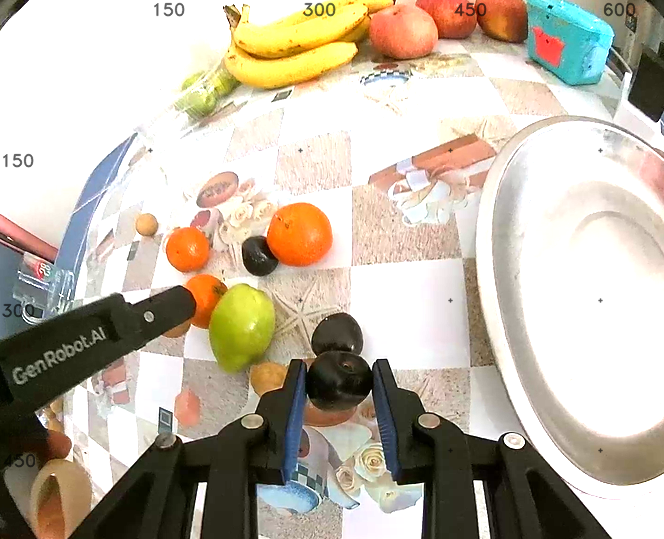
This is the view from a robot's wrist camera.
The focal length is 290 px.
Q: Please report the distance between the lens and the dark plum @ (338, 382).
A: 10.7 cm
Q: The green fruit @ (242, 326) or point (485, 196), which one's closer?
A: point (485, 196)
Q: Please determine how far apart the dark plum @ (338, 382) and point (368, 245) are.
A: 9.2 cm
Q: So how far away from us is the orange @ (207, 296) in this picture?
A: 16.8 cm
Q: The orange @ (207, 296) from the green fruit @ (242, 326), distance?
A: 3.8 cm
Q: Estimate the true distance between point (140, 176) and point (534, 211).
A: 45.7 cm
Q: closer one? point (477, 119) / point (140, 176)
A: point (477, 119)
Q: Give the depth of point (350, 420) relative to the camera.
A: 13.9 cm
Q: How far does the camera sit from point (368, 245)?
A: 17.5 cm
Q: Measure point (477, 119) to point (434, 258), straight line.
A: 12.9 cm
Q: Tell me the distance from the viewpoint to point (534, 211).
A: 14.1 cm
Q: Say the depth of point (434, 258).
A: 15.8 cm
